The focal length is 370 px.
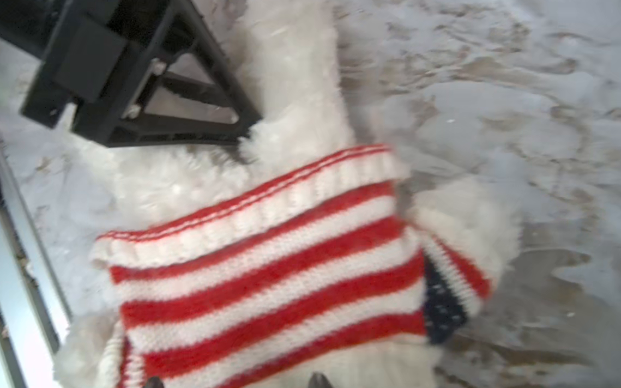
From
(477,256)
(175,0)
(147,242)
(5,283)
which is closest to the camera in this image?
(175,0)

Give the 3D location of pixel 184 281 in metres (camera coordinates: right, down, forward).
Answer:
(-0.055, 0.035, 0.151)

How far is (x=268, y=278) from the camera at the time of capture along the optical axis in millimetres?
156

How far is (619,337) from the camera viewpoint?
219 millimetres

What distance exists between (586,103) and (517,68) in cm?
4.2

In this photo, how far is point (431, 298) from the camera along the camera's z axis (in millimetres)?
168

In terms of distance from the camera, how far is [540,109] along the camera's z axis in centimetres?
25.9

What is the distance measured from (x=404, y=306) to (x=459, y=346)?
0.237ft

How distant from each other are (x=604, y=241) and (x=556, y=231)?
0.022 m

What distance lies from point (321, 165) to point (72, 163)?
0.201m

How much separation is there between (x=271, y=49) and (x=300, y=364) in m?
0.141

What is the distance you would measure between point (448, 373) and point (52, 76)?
0.223 meters

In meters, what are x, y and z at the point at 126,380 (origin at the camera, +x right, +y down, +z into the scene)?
(-0.077, 0.073, 0.143)

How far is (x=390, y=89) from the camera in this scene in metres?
0.265

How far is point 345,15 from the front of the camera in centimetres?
28.5

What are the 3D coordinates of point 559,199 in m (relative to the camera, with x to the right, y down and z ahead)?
(0.135, 0.002, 0.241)

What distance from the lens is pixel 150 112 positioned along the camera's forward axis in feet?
0.499

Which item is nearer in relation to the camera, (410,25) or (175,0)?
(175,0)

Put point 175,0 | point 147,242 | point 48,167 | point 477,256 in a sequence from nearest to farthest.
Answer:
point 175,0, point 147,242, point 477,256, point 48,167

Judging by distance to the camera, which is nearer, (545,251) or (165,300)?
(165,300)

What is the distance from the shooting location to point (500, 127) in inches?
10.04

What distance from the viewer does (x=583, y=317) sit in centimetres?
22.1

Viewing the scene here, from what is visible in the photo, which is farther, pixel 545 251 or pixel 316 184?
pixel 545 251
